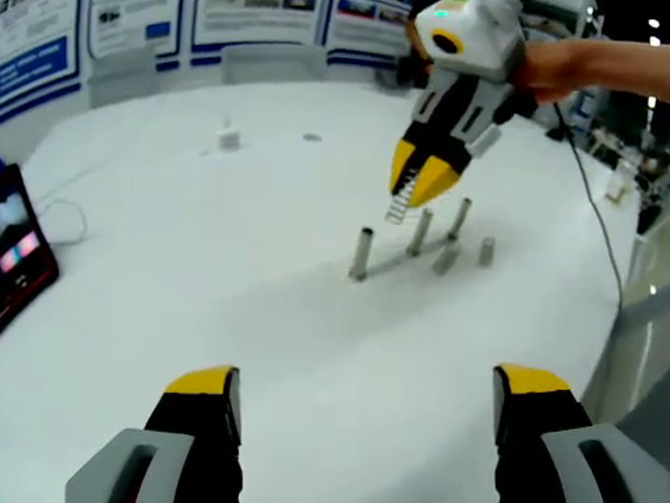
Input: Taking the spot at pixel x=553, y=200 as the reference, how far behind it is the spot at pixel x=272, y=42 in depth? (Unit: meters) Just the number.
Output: 1.208
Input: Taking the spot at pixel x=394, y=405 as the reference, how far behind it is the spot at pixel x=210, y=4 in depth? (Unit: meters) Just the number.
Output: 1.109
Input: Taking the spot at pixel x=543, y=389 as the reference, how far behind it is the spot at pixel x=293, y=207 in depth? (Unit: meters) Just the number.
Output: 0.291
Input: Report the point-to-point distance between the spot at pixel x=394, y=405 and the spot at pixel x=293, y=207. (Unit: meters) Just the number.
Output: 0.260
